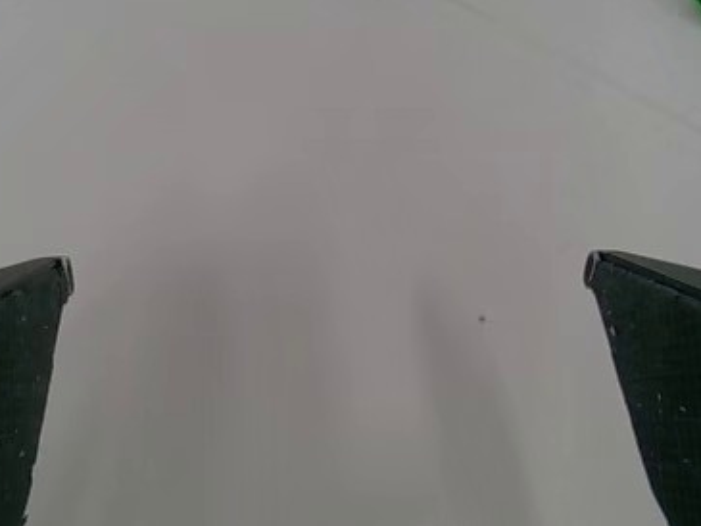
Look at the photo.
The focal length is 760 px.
the spot at pixel (386, 321) range from camera:
7.4 inches
further back: the spot at pixel (636, 77) or the spot at pixel (210, 296):
the spot at pixel (636, 77)
Euclidean distance the spot at pixel (636, 77) to the spot at pixel (229, 329):
8.5 inches
point-to-point distance the spot at pixel (383, 279)–the spot at pixel (6, 373):
5.0 inches
the spot at pixel (229, 242) → the spot at pixel (386, 321) length:
1.9 inches
the spot at pixel (383, 279) camera range:
7.8 inches
the spot at pixel (229, 329) observed depth:
7.0 inches
